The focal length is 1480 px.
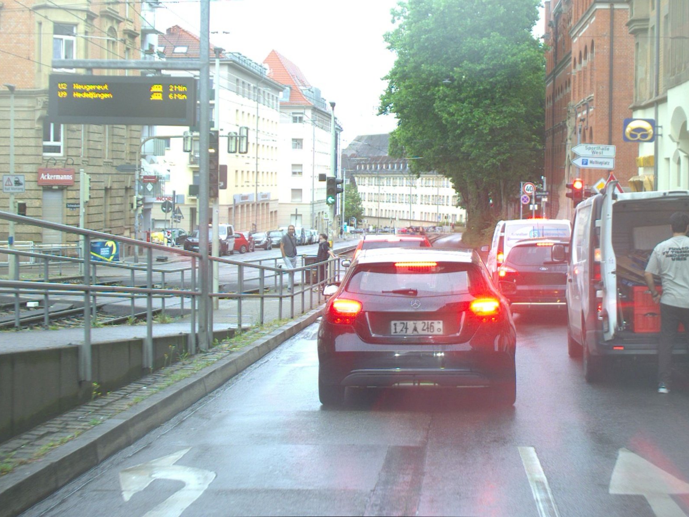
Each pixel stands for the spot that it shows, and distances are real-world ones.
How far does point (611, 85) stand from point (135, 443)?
198ft

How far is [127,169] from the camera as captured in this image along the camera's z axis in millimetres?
73689

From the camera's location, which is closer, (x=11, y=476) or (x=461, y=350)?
(x=11, y=476)

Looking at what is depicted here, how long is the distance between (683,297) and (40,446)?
6770mm

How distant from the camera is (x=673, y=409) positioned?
46.0 feet

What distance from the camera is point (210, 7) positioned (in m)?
16.7

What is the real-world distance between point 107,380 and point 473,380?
306cm

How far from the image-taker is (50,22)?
64587mm

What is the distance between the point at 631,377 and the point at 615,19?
5617 centimetres

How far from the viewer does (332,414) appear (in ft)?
41.8

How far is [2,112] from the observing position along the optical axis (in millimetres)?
65209

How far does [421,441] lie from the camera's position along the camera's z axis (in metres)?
12.2

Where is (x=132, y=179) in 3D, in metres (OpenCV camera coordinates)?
(-10.75, -3.98, 74.96)

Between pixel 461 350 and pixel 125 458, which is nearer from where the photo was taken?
pixel 125 458

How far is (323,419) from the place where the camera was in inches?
504

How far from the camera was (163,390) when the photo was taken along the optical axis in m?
13.6

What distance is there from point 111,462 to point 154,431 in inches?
55.7

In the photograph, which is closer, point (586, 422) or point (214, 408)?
point (586, 422)

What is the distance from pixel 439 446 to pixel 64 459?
127 inches

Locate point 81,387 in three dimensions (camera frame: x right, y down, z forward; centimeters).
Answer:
(-201, 98, 1125)

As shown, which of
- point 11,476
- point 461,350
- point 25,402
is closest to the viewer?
point 11,476

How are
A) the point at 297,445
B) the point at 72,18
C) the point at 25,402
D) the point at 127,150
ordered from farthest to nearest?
the point at 127,150, the point at 72,18, the point at 297,445, the point at 25,402

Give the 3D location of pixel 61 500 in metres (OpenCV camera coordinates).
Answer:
(-1.67, 1.42, 8.73)
